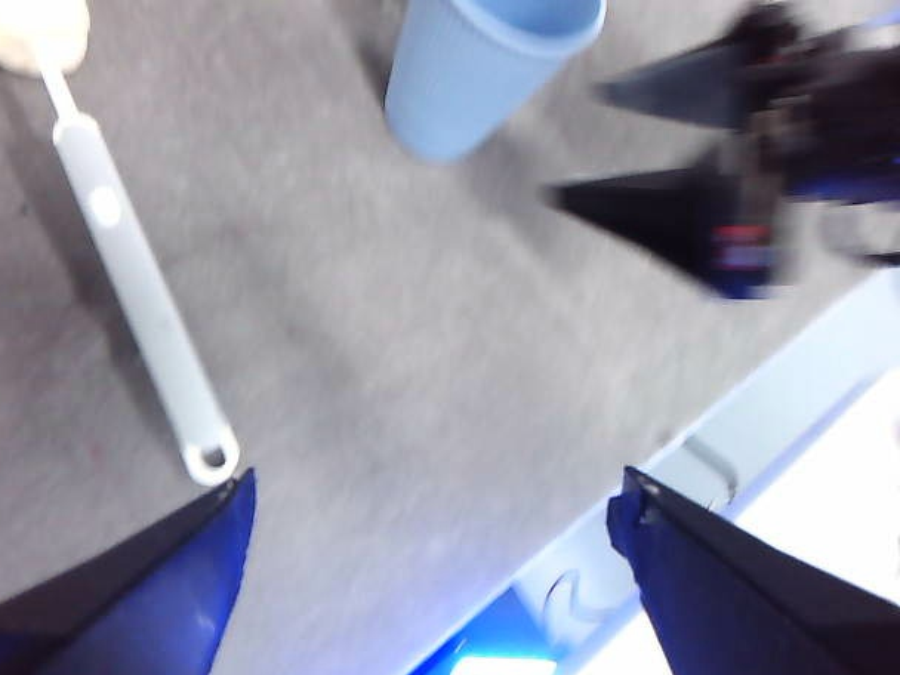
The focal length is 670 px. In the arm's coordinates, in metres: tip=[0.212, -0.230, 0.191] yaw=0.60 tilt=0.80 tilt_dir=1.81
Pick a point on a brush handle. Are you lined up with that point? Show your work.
Brush handle: at (197, 421)
Where the gripper would land if lowered straight down: (291, 578)
Error right in the picture ≈ -0.045 m
Error up in the picture ≈ 0.064 m
Picture right, in the arm's axes = (cos(yaw), sin(yaw)) = (cos(0.60), sin(0.60)) = (0.825, 0.565)
Picture up, in the arm's axes = (-sin(yaw), cos(yaw)) = (-0.565, 0.825)
Move = error right × picture right + error up × picture up = -0.045 × (0.825, 0.565) + 0.064 × (-0.565, 0.825) = (-0.073, 0.027) m
New position = tip + move = (0.212, -0.230) + (-0.073, 0.027) = (0.139, -0.203) m
Distance to move = √((-0.073)² + 0.027²) = 0.078 m
Lined up (within 0.02 m)? 0.078 ≥ 0.02, so no
